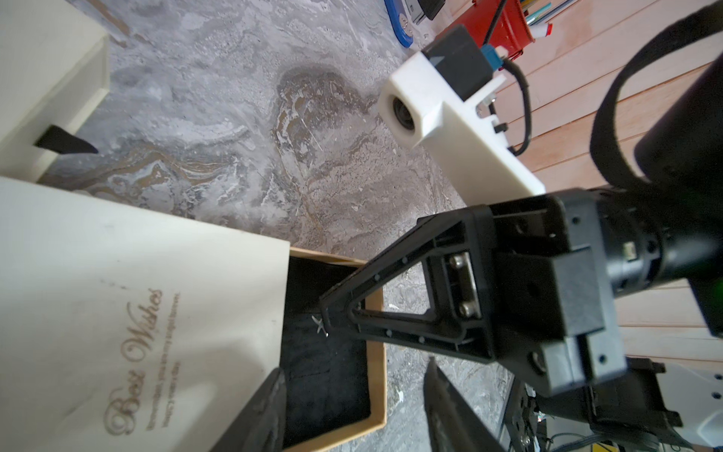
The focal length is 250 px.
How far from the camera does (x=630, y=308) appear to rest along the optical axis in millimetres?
511

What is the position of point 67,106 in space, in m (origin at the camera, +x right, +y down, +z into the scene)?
(-0.107, -0.044, 0.094)

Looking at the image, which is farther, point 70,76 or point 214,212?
point 214,212

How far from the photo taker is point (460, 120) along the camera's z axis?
4.31 inches

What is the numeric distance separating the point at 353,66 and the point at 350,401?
0.262 meters

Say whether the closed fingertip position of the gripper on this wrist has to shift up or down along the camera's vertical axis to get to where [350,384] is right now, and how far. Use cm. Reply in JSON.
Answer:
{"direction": "down", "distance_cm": 3.3}

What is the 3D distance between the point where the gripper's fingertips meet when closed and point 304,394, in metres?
0.048

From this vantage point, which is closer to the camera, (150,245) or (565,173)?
(150,245)

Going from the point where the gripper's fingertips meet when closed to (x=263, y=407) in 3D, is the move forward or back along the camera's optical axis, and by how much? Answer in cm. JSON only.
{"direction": "back", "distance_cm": 2.2}

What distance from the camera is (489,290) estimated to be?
10.8 centimetres

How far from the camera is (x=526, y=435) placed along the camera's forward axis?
1.042 feet

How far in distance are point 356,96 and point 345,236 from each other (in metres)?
0.132

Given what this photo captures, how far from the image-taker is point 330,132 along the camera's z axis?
0.206 m

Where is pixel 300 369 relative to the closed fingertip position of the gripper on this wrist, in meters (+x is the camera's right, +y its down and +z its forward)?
(-0.028, 0.015, 0.033)

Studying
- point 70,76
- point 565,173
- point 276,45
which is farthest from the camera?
point 565,173

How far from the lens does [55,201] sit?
0.074 metres

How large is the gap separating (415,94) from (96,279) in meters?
0.128

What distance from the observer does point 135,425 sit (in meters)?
0.075

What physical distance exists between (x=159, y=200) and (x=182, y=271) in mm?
50

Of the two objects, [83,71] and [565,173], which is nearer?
[83,71]

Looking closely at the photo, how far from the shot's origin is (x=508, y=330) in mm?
101

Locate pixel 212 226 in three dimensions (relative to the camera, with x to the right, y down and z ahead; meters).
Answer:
(-0.057, -0.002, 0.102)

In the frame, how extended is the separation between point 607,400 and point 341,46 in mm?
478

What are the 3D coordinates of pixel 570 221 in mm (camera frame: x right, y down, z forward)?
(72, -3, 84)

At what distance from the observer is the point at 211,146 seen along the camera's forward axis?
0.465ft

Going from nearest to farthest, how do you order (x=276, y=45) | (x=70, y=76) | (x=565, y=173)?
(x=70, y=76)
(x=276, y=45)
(x=565, y=173)

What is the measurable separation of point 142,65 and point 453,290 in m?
0.183
